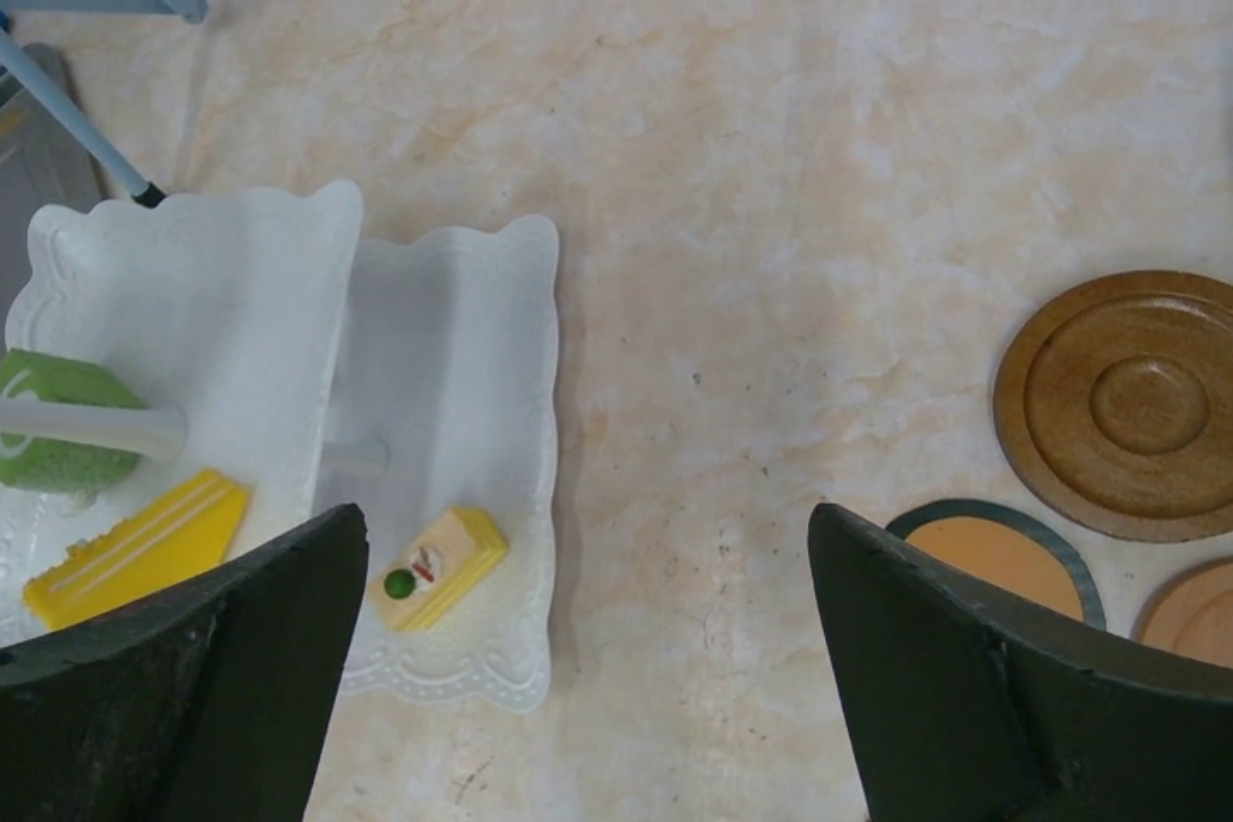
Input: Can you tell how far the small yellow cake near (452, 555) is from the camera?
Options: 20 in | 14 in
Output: 14 in
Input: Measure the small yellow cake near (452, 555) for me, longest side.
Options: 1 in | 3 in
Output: 3 in
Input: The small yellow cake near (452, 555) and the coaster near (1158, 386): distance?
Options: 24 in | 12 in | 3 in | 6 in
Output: 12 in
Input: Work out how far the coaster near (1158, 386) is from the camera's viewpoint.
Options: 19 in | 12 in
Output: 12 in
